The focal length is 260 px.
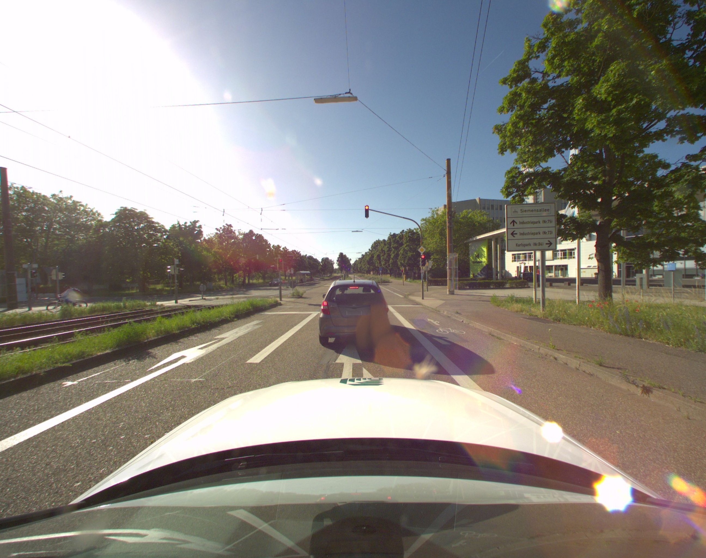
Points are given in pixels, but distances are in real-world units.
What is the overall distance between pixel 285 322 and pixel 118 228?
4232 centimetres

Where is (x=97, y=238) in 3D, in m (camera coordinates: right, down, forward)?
(-35.64, -5.28, 36.15)

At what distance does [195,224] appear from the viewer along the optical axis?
1761 inches

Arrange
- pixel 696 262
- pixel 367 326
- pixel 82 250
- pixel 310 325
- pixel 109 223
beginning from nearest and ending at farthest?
pixel 367 326, pixel 310 325, pixel 696 262, pixel 109 223, pixel 82 250

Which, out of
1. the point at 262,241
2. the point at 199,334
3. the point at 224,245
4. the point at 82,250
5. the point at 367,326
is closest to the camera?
the point at 367,326

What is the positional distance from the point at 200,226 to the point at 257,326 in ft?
147

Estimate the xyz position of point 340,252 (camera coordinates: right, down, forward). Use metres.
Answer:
(-3.68, -5.21, 56.60)

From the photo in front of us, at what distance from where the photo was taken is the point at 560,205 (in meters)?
9.81

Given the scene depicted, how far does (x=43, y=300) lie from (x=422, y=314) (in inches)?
1893

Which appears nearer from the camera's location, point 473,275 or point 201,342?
point 201,342

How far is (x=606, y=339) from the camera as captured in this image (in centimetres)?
599

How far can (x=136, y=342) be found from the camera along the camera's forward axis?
6.04 m

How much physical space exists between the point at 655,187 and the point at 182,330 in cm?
1563

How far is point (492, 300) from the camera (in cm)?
1455

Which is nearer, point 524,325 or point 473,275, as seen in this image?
point 524,325

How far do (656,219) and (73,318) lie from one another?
86.6 feet

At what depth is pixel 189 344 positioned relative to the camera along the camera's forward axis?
6360 mm

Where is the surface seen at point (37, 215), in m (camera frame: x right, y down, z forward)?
(-46.85, -8.90, 38.69)

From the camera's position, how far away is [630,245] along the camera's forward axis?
34.8ft

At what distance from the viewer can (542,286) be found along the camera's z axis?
104 feet

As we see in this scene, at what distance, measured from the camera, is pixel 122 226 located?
37.6m

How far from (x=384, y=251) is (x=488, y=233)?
3673cm

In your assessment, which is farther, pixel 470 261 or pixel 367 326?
pixel 470 261
